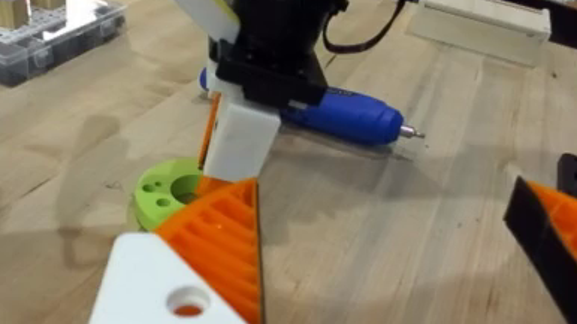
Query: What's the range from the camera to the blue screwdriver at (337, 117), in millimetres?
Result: 531 millimetres
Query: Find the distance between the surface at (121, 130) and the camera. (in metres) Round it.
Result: 0.49 metres
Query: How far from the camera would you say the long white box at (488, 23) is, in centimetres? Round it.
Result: 83 centimetres
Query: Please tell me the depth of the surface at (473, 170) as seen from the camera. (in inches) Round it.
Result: 21 inches
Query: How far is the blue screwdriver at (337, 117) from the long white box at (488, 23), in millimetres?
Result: 419 millimetres
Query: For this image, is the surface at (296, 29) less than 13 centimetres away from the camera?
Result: no
